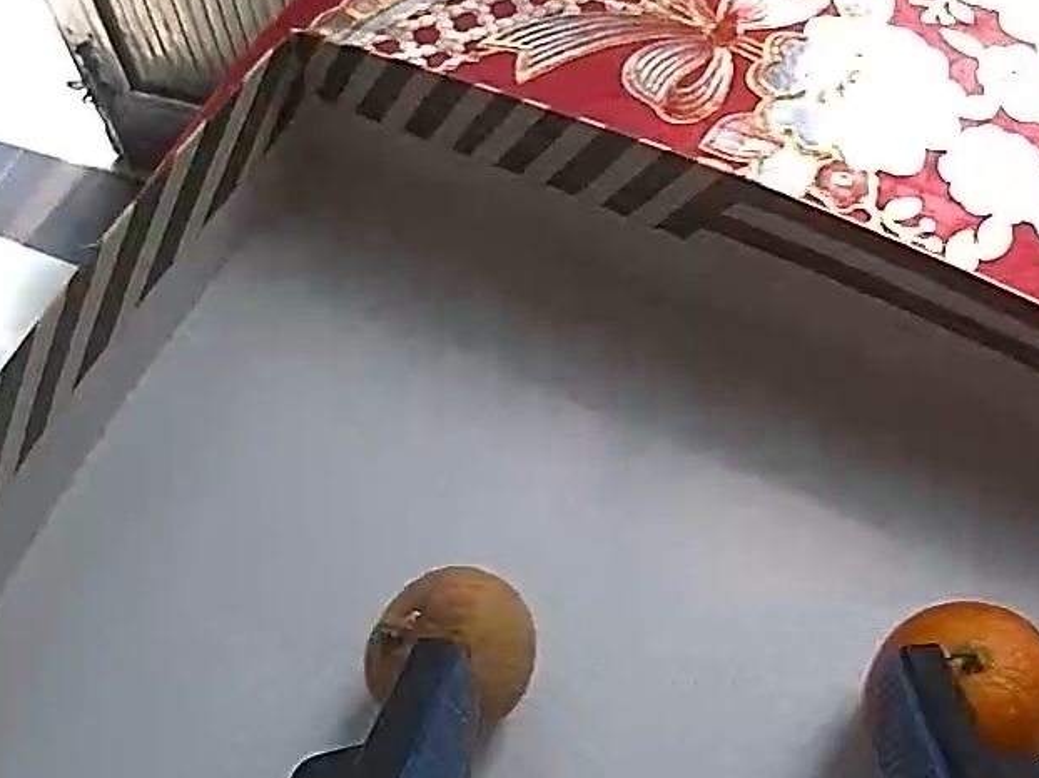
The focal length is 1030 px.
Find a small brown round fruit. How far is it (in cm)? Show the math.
Position in the image: (466, 605)
Edges: (378, 619), (534, 662)
Apparent size = √((534 - 378)² + (662 - 619)²) = 162 px
True size ≈ 2.5 cm
Distance = focal length × true size / apparent size = 1030 × 2.5 / 162 = 15.9 cm
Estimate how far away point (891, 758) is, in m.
0.115
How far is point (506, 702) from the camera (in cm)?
15.8
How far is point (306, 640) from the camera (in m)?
0.173
